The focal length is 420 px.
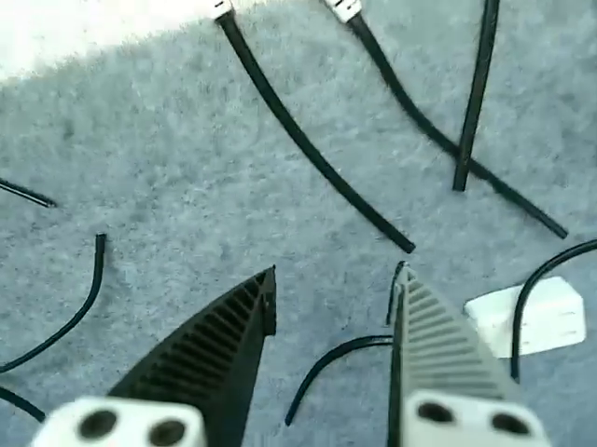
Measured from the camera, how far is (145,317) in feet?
0.719

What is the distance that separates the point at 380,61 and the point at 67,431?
0.496 ft

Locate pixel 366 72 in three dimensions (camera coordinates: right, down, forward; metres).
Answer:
(0.027, -0.060, 0.167)

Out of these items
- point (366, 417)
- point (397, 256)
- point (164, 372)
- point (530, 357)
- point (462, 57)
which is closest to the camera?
point (164, 372)

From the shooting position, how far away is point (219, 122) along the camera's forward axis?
17.5cm

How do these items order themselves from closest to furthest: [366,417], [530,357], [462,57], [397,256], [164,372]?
[164,372] → [462,57] → [397,256] → [530,357] → [366,417]

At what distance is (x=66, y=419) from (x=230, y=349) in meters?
0.035

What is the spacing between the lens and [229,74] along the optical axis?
167mm

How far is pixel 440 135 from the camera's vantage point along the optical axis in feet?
0.573

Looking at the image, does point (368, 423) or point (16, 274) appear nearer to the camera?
point (16, 274)

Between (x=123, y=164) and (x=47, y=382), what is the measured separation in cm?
14.7

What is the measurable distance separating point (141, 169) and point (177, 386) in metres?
0.123

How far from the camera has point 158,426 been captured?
0.237 feet

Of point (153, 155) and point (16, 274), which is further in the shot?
point (16, 274)

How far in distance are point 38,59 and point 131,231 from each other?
7.9cm

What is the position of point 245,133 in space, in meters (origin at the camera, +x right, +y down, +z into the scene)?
(-0.022, -0.038, 0.177)

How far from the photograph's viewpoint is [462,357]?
0.091 m

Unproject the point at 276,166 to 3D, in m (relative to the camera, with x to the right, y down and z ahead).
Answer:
(-0.009, -0.025, 0.183)

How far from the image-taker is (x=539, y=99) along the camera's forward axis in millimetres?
170

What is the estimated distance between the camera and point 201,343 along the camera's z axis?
0.319 ft

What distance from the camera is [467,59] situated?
0.164 metres

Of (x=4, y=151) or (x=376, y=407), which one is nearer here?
(x=4, y=151)

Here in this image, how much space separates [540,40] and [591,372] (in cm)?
18.4
